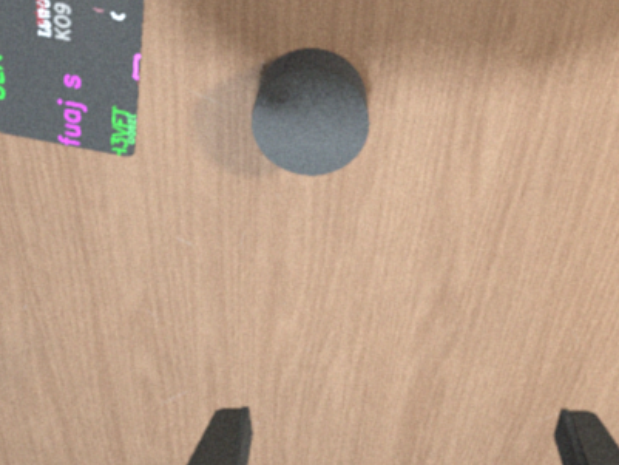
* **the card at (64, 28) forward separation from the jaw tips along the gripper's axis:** 134 mm.
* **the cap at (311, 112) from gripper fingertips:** 120 mm.
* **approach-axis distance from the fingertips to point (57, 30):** 134 mm.
